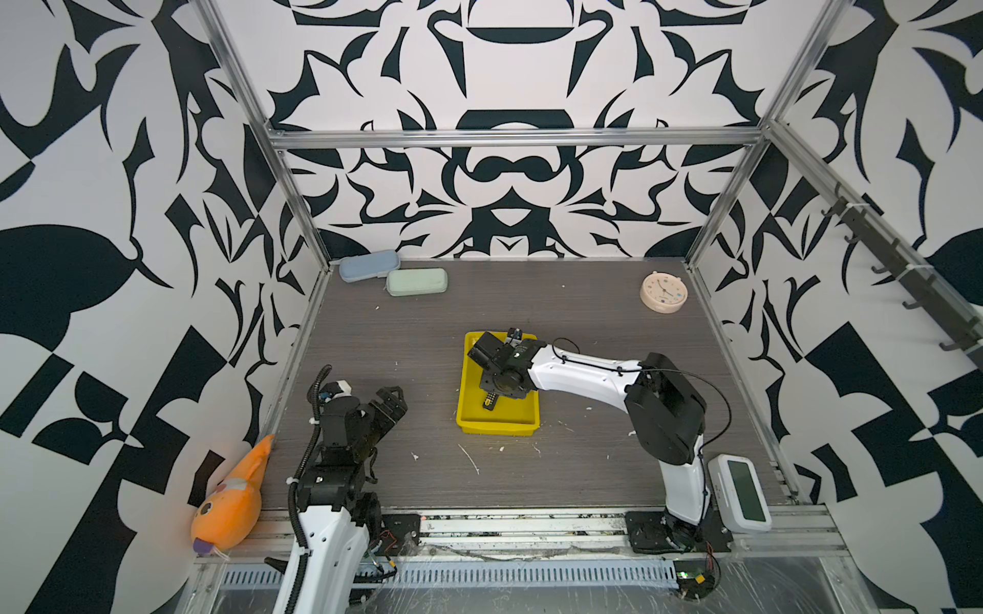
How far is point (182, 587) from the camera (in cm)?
70.0
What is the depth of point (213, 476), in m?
0.782
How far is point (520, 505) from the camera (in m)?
0.791
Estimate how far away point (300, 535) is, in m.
0.513
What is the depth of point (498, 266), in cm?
123.4
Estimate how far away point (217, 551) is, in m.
0.671
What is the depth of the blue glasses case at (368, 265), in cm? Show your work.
Real size ~ 18.4 cm
Opposite edges: (338, 271), (399, 259)
Size in the image = sqrt((399 - 338)**2 + (271 - 259)**2) = 62 px
Focal length ~ 390 px
Depth = focal length * real size / size in the image = 390 * 18.4 / 62 = 115.7 cm
